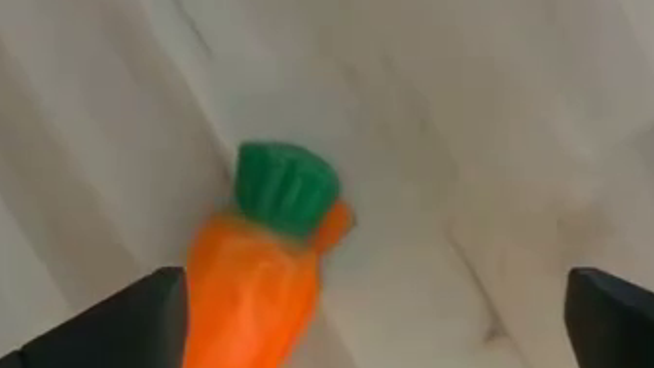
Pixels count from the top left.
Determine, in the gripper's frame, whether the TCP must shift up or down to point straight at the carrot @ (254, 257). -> down
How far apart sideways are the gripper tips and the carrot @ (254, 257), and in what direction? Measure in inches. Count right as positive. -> -1.3
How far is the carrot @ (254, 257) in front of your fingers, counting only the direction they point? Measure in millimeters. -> 55
